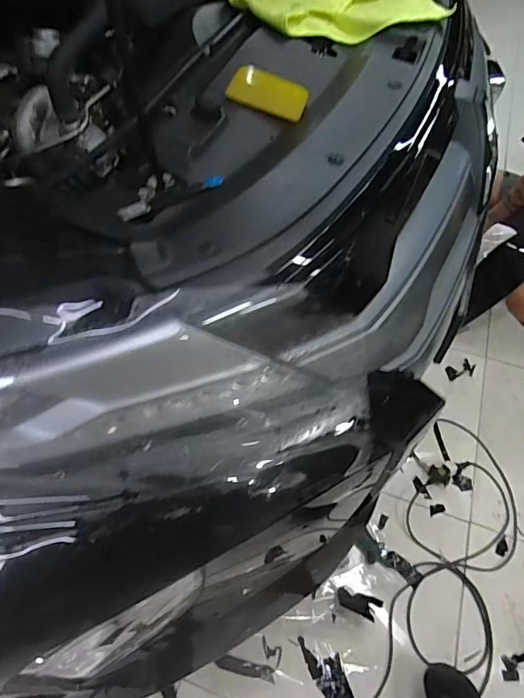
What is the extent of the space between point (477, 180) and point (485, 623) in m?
1.059

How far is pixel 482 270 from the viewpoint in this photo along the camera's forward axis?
4.797 feet

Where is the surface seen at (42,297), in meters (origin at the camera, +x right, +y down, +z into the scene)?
(-0.161, -0.038, 0.333)

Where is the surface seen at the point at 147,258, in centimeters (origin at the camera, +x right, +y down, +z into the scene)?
(-9.2, -7.3, 36.7)

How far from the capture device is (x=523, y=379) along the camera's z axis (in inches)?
58.22

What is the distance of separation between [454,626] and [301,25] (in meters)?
1.315

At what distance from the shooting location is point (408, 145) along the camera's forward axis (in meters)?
0.525

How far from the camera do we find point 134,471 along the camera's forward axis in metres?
0.364

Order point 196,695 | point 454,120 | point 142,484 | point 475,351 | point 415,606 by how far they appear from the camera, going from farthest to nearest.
point 475,351
point 415,606
point 196,695
point 454,120
point 142,484

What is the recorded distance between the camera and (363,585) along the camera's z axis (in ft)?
3.779

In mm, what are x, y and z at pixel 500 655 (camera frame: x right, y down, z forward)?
(567, 730, 1082)

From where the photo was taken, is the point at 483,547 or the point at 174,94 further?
the point at 483,547

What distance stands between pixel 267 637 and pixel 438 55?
1.235 metres

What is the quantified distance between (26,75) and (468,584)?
4.645 ft

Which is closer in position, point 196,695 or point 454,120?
point 454,120

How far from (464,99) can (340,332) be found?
17.72 inches

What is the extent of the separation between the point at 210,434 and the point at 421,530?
1.067m

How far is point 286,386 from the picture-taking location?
423 mm

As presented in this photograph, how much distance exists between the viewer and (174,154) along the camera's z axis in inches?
19.61

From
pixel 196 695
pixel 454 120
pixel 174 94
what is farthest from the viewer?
pixel 196 695

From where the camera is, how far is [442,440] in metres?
1.399

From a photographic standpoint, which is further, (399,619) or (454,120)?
(399,619)

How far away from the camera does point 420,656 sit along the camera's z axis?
1082mm
